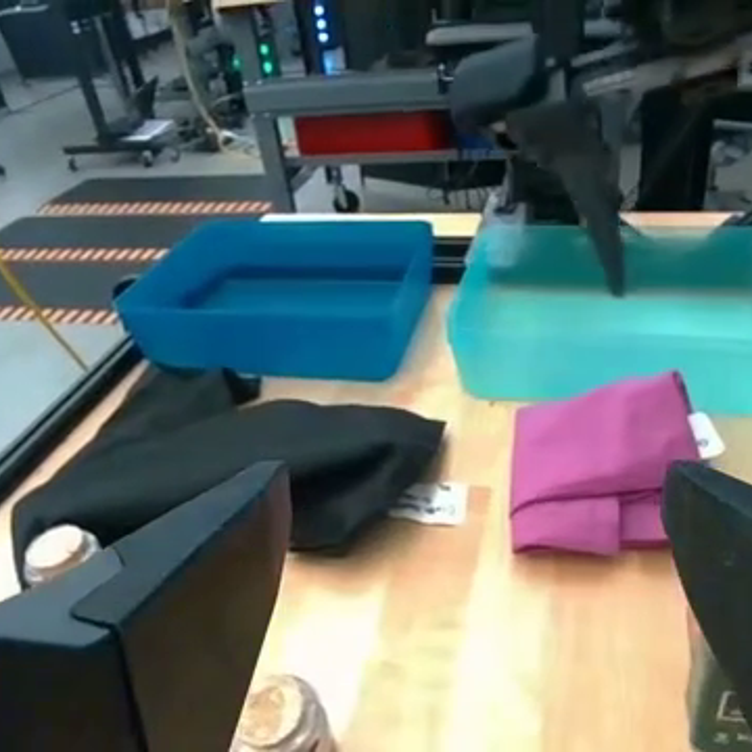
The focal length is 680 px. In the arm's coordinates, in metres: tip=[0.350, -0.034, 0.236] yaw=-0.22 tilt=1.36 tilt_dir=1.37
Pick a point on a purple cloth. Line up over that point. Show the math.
Purple cloth: pixel (600, 460)
Spot straight below the gripper: below the picture
Offset right in the picture ≈ 0.087 m
Offset up in the picture ≈ 0.237 m
Picture right, in the arm's axes = (cos(yaw), sin(yaw)) = (cos(-0.22), sin(-0.22)) = (0.976, -0.218)
Picture up, in the arm's axes = (-sin(yaw), cos(yaw)) = (0.218, 0.976)
Move = offset right × picture right + offset up × picture up = 0.087 × (0.976, -0.218) + 0.237 × (0.218, 0.976) = (0.137, 0.212) m
Target = tip + move = (0.350, -0.034) + (0.137, 0.212) = (0.487, 0.178) m
Distance to move = √(0.137² + 0.212²) = 0.252 m
Already lined up (within 0.02 m)? 0.252 ≥ 0.02, so no
